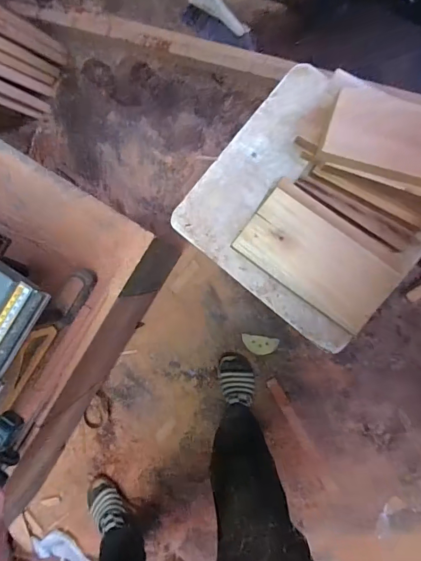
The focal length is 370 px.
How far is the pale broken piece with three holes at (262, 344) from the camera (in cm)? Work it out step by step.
Edges: (241, 338), (279, 344)
Actual size ≈ 12.9 cm
Apparent size = √((279 − 241)² + (344 − 338)²) = 38 px
Depth = focal length × actual size / apparent size = 370 × 12.9 / 38 = 125.6 cm
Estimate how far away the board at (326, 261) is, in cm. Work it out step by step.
Edges: (252, 216), (379, 307)
Actual size ≈ 30.8 cm
Apparent size = √((379 − 252)² + (307 − 216)²) = 156 px
Depth = focal length × actual size / apparent size = 370 × 30.8 / 156 = 73.1 cm
